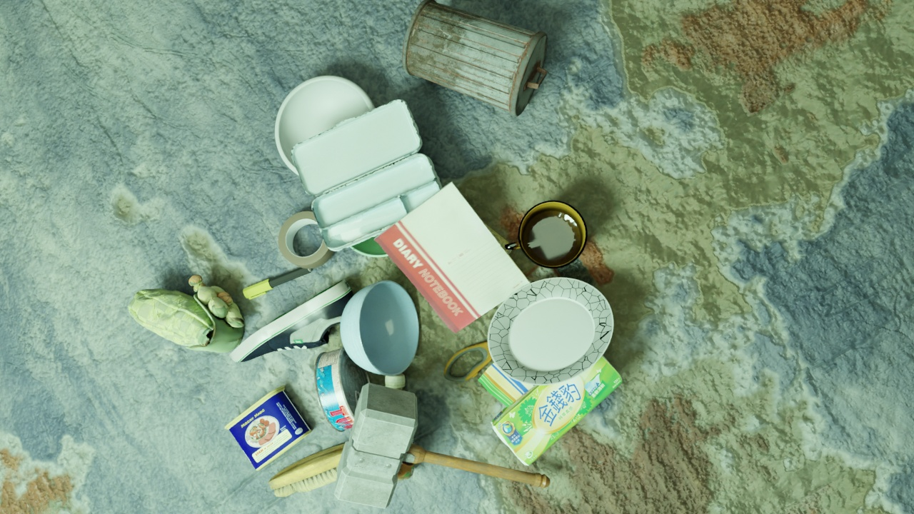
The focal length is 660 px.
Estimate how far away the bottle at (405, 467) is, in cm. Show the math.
Endpoints: (394, 375), (403, 478)
Physical size ≈ 16.9 cm
Size in the image = √((403 - 394)² + (478 - 375)²) = 103 px
Depth = focal length × physical size / size in the image = 660 × 16.9 / 103 = 108.3 cm
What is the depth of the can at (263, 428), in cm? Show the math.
Endpoints: (241, 448), (297, 408)
Physical size ≈ 11.6 cm
Size in the image = √((297 - 241)² + (448 - 408)²) = 69 px
Depth = focal length × physical size / size in the image = 660 × 11.6 / 69 = 111.0 cm
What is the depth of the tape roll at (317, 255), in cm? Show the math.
Endpoints: (289, 217), (315, 267)
Physical size ≈ 9.6 cm
Size in the image = √((315 - 289)² + (267 - 217)²) = 56 px
Depth = focal length × physical size / size in the image = 660 × 9.6 / 56 = 113.1 cm
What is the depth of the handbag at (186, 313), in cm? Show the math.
Endpoints: (136, 292), (239, 344)
Physical size ≈ 19.5 cm
Size in the image = √((239 - 136)² + (344 - 292)²) = 115 px
Depth = focal length × physical size / size in the image = 660 × 19.5 / 115 = 111.9 cm
